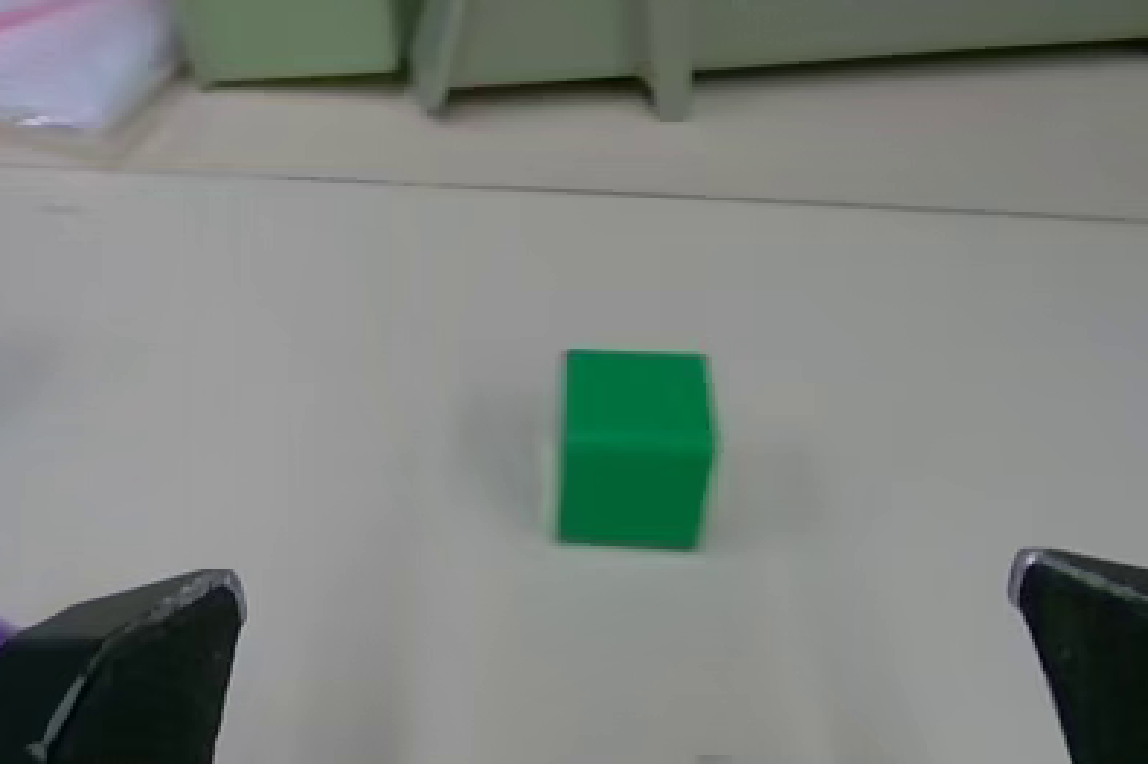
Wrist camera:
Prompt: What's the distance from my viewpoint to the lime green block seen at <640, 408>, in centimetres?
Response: Around 21.0 centimetres

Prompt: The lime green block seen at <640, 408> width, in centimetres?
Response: Around 2.7 centimetres

